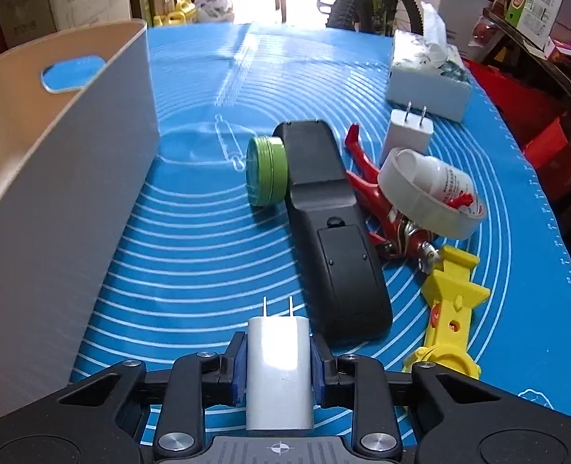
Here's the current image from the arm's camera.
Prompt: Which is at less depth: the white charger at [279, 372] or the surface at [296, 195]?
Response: Closer: the white charger at [279, 372]

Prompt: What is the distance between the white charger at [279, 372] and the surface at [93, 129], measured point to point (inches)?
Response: I'd say 6.0 inches.

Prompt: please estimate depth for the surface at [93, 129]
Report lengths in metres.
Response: Maybe 0.158 metres.

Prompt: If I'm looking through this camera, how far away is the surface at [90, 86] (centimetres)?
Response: 14.4 centimetres, roughly.

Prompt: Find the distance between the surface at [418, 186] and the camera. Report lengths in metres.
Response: The surface at [418, 186] sits about 0.215 metres away.

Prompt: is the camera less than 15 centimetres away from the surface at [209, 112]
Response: no

